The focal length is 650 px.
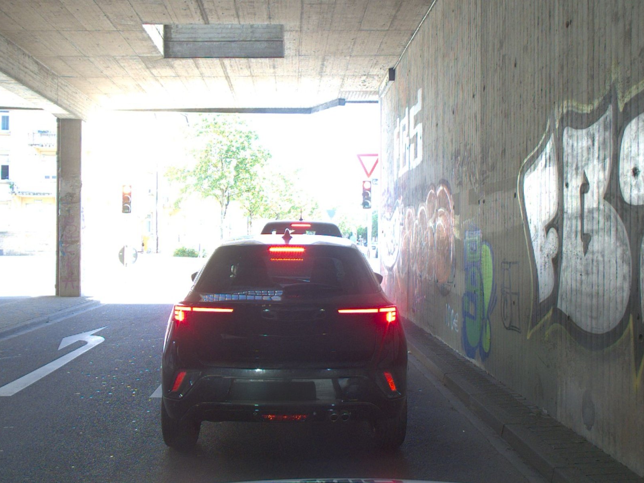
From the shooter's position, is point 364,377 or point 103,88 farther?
point 103,88

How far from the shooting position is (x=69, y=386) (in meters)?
6.69

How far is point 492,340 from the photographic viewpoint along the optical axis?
7.13 metres

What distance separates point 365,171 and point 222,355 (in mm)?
15727

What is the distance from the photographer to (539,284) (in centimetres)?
577

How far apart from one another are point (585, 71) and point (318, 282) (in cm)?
257

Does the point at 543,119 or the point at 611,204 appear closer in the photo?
the point at 611,204

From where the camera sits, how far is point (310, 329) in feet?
14.1

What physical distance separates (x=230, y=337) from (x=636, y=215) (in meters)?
2.75

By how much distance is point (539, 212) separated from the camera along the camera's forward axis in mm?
5937

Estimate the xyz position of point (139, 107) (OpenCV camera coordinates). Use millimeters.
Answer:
(-4747, -3329, 16859)

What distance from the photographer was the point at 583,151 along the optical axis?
4986mm

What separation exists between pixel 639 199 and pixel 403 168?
8702mm

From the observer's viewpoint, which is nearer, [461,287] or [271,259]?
[271,259]

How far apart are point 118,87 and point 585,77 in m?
12.0

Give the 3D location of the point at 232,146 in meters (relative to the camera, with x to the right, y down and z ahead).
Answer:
(-7.60, -7.68, 55.19)

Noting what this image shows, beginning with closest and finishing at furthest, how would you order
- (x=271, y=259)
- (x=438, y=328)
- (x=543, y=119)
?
(x=271, y=259) → (x=543, y=119) → (x=438, y=328)

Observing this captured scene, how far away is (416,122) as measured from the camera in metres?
11.4

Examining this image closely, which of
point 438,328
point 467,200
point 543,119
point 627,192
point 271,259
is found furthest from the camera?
point 438,328

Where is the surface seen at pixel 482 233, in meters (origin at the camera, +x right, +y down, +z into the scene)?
(1.87, -0.09, 7.56)

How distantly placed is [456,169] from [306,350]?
16.3ft

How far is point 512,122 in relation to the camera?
643cm

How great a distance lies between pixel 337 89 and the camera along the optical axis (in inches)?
606
